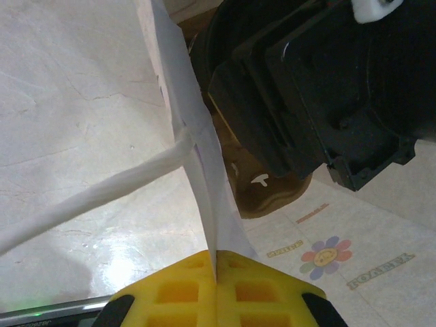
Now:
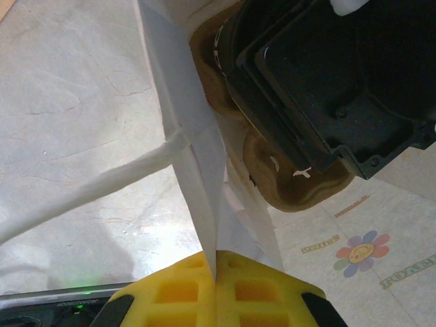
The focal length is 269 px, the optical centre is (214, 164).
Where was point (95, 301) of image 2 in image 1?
[47, 322]
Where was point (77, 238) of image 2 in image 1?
[27, 254]
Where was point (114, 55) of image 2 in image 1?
[77, 56]
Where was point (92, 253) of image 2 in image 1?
[46, 270]
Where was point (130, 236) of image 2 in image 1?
[90, 249]
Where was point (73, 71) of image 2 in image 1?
[29, 70]
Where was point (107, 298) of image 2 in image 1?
[62, 318]
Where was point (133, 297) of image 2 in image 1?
on the gripper
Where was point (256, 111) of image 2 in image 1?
moved
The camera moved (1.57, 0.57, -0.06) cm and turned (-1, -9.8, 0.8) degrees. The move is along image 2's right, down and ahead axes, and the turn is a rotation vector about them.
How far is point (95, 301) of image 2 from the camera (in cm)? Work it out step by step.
In image 1: (47, 322)
Lens distortion: small
Corrected for the turn = (47, 322) rotated by (1, 9.8, -0.8) degrees = (108, 305)
Shift in x = 108 - 95 = 13 px
Pixels from centre = 108 - 214 = -106 px
Depth = (focal length * move right - pixels from centre * move ahead) / shift = (269 * 1.57 - (-106) * (-0.06)) / 13 = (422.33 - 6.36) / 13 = 415.97 / 13 = 32.0 cm
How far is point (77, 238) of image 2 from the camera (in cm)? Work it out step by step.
In image 1: (27, 254)
Lens distortion: small
Corrected for the turn = (27, 254) rotated by (1, 9.8, -0.8) degrees = (90, 243)
Shift in x = 90 - 77 = 13 px
Pixels from centre = 90 - 214 = -124 px
Depth = (focal length * move right - pixels from centre * move ahead) / shift = (269 * 1.57 - (-124) * (-0.06)) / 13 = (422.33 - 7.44) / 13 = 414.89 / 13 = 31.9 cm
